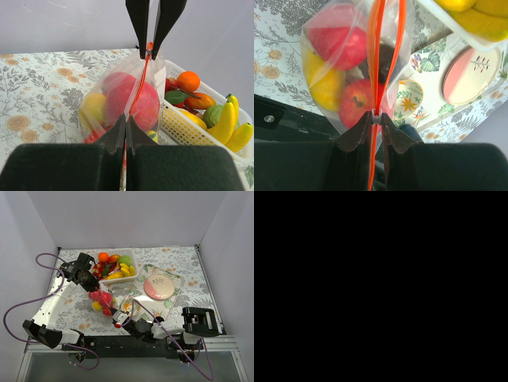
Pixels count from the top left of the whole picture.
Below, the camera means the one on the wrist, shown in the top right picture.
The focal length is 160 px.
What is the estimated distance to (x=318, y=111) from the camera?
0.394 m

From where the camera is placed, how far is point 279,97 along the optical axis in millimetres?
342

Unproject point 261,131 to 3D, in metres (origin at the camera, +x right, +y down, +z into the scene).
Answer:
(-0.282, 0.085, 0.373)

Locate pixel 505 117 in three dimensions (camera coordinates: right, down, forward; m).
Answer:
(0.568, 0.093, 0.683)

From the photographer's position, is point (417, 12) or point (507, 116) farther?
point (507, 116)

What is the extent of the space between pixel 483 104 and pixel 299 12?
0.698 meters

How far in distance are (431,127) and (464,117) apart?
0.526 ft

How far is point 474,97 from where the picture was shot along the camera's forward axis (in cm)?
54.4

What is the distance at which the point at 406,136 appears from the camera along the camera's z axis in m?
0.086

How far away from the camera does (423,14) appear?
340mm

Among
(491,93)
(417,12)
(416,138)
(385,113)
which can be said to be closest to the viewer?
(385,113)

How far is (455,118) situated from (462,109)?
0.050m

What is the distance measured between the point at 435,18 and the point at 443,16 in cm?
12.6

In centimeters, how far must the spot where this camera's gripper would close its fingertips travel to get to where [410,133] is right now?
36.9

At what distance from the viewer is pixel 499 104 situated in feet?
2.206

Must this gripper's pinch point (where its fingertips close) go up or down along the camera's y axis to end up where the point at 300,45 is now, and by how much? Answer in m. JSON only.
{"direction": "up", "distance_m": 0.117}

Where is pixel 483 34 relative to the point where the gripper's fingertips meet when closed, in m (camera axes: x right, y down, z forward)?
(0.171, -0.118, 0.097)

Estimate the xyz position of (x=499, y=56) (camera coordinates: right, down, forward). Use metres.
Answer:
(0.374, -0.126, 0.471)

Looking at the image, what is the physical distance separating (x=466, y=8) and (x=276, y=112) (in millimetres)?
441

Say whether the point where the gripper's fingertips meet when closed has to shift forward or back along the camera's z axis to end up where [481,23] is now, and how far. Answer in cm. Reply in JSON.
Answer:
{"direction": "forward", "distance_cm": 10.4}

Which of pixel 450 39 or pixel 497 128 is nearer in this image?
pixel 450 39

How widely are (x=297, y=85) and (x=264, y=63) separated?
0.232ft

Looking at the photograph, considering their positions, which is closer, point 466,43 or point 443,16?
point 443,16

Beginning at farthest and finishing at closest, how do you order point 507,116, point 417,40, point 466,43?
point 507,116 → point 466,43 → point 417,40

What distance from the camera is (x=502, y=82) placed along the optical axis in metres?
0.554

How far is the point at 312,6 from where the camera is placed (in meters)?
0.268

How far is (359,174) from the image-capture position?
0.062m
